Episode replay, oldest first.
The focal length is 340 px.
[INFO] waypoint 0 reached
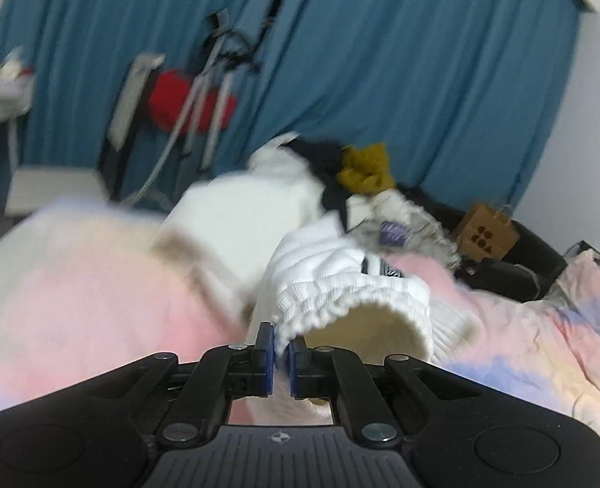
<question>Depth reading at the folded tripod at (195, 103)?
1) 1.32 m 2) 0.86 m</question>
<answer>1)</answer>
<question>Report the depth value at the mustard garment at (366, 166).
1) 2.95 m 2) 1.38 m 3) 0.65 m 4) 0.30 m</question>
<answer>2)</answer>
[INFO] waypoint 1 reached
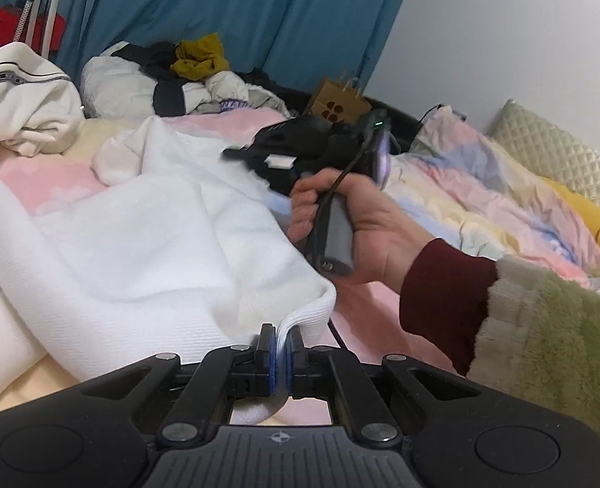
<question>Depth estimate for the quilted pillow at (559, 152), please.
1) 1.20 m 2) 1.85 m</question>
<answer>1)</answer>
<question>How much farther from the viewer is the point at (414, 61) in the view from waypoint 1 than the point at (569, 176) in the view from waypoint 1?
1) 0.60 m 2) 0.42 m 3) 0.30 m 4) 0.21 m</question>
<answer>1)</answer>
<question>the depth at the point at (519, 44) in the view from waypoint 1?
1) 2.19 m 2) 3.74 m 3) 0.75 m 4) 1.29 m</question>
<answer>4)</answer>
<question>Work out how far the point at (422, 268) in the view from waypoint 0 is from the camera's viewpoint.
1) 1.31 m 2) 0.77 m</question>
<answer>2)</answer>
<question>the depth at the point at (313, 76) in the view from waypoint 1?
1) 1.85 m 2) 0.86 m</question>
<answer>1)</answer>
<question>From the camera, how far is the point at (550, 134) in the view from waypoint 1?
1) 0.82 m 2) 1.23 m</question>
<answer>2)</answer>
